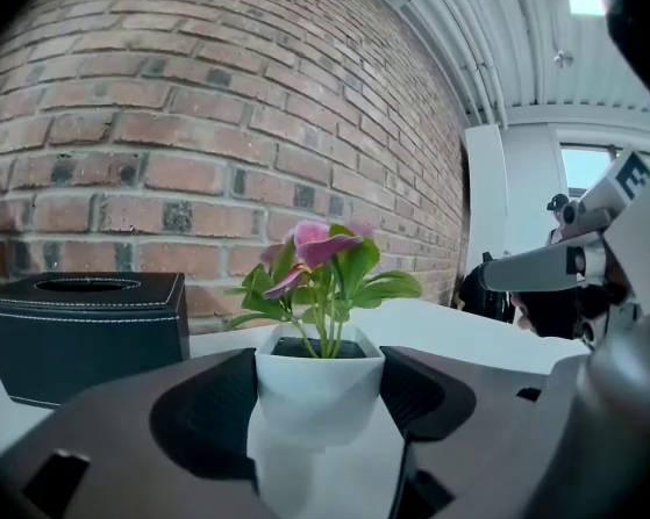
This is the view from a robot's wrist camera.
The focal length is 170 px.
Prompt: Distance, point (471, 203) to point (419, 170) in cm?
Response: 80.5 centimeters

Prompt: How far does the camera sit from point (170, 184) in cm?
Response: 17.4 centimeters

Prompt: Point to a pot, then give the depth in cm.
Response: (316, 387), 7.2 centimeters

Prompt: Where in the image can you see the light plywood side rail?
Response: I can't find the light plywood side rail in this picture.

